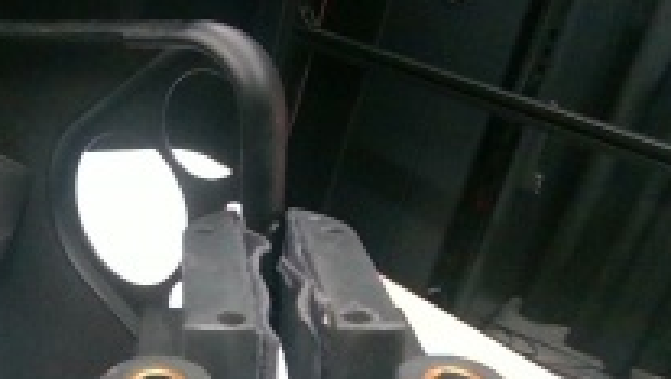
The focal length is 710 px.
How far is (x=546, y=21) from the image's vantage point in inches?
64.84

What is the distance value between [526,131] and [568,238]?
0.714m

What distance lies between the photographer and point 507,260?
1.878 m

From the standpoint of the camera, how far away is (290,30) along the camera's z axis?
4.885ft

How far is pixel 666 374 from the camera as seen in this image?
83.62 inches

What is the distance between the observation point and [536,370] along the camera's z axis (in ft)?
1.859

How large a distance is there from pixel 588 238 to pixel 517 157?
689mm

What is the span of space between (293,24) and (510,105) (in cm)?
48.9

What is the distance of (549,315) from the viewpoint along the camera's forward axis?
2273 mm

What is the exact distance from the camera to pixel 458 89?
130.9cm

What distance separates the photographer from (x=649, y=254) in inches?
82.77

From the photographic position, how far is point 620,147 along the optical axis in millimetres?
1143

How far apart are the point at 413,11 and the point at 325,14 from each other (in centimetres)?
24.5

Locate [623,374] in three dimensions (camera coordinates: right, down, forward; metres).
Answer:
(0.795, 0.524, 2.136)

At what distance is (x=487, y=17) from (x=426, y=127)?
0.264 m

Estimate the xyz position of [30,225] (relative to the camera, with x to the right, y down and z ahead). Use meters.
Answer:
(-0.060, 0.007, 0.131)

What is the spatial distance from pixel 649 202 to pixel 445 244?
2.315ft

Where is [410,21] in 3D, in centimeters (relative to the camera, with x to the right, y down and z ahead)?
(16.2, -38.9, 171.5)
